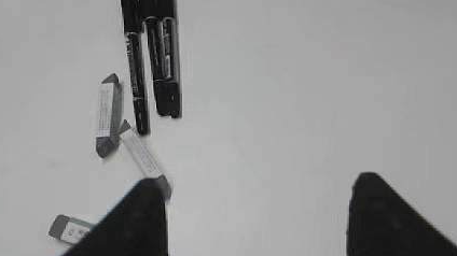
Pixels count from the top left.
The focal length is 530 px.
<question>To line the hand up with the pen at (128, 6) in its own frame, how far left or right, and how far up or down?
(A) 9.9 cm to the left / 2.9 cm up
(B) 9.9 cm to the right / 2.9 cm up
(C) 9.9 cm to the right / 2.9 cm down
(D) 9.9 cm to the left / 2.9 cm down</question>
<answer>(D)</answer>
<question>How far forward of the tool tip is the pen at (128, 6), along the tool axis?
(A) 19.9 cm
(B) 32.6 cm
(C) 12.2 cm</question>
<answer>(B)</answer>
